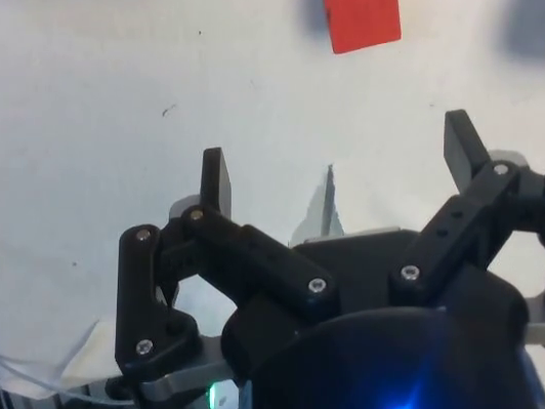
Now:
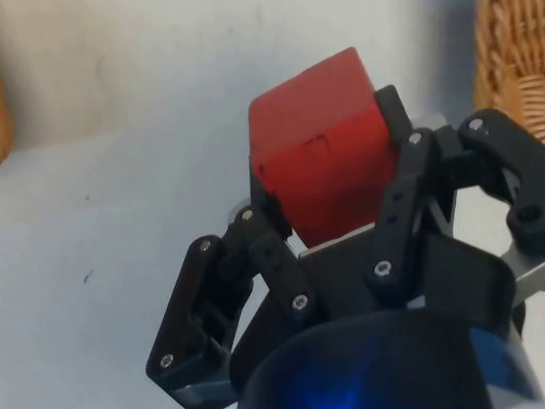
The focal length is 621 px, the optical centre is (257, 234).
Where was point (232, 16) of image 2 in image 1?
out of view
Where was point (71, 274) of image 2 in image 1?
[154, 104]
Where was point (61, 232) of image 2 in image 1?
[163, 60]
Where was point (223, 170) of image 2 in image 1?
[324, 38]
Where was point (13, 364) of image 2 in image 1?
[62, 183]
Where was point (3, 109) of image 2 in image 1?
out of view
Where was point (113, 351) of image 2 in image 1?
[158, 190]
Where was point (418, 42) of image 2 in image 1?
out of view
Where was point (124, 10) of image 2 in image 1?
out of view
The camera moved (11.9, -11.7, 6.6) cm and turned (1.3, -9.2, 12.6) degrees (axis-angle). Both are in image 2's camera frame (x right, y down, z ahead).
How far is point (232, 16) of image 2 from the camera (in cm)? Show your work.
In image 1: out of view, so can't triangulate
Depth by eye ≈ 35.3 cm
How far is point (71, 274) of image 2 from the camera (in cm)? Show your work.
In image 1: (154, 104)
Lens distortion: small
With the camera's turn undone = (154, 104) rotated by (-1.3, 9.2, -12.6) degrees = (230, 135)
Shift in x = 230 - 71 = 159 px
Pixels from centre = 230 - 257 = -27 px
Depth = (focal length * move right - pixels from centre * move ahead) / shift = (621 * 11.9 - (-27) * 6.6) / 159 = (7389.9 - (-178.2)) / 159 = 7568.1 / 159 = 47.6 cm
